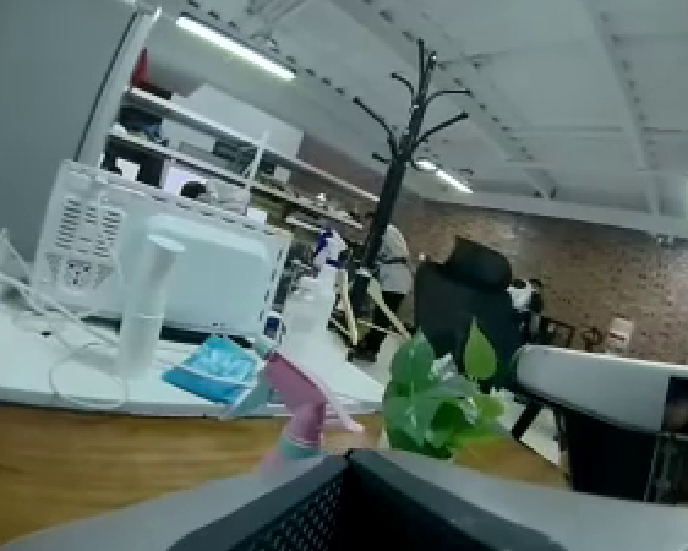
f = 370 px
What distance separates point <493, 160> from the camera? approximately 4.21 m
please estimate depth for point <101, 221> approximately 0.52 m
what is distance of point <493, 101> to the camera approximately 3.12 m
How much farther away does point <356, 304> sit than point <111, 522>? approximately 1.06 m
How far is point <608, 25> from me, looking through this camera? approximately 1.69 m
